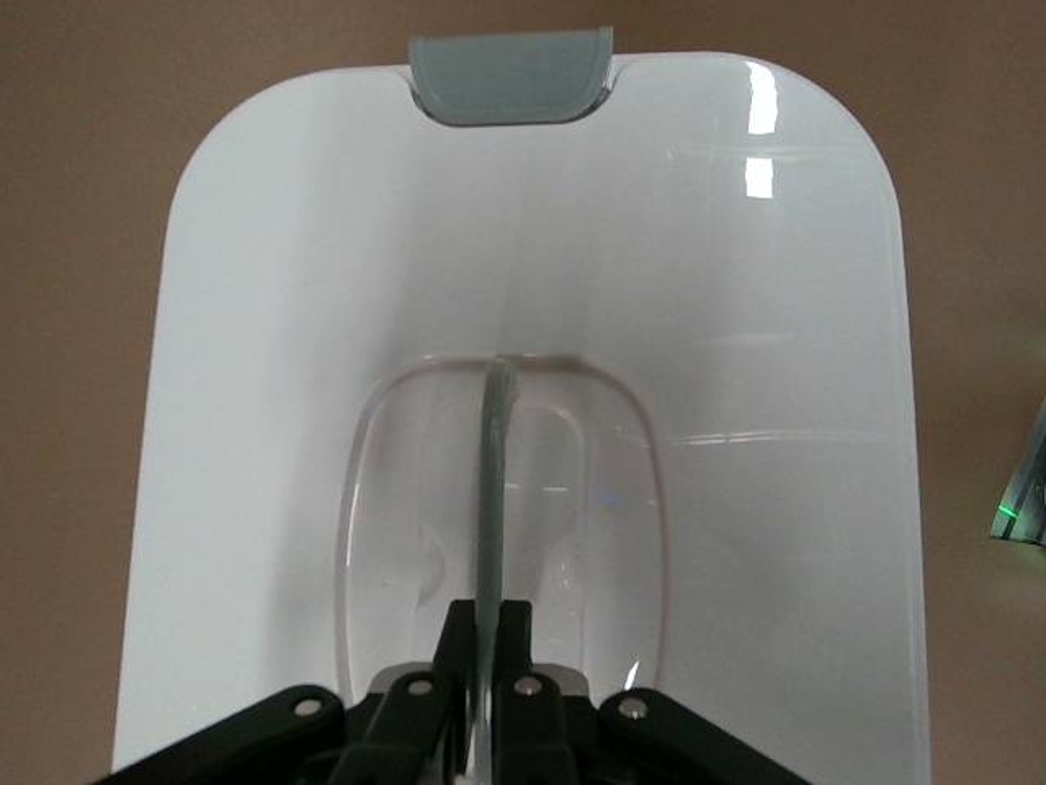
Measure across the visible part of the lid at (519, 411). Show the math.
True span ≈ 21.1 cm
Edges: (148, 402), (914, 422)
Span in pixels = √((914 - 148)² + (422 - 402)²) = 766 px
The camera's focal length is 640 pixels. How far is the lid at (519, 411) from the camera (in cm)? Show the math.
Distance = focal length × true span / span in pixels = 640 × 21.1 / 766 = 17.6 cm
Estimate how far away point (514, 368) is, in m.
0.180
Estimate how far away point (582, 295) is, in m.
0.181
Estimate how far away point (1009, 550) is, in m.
0.496
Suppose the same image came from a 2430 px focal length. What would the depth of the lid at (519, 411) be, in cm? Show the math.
Distance = focal length × true span / span in pixels = 2430 × 21.1 / 766 = 66.9 cm
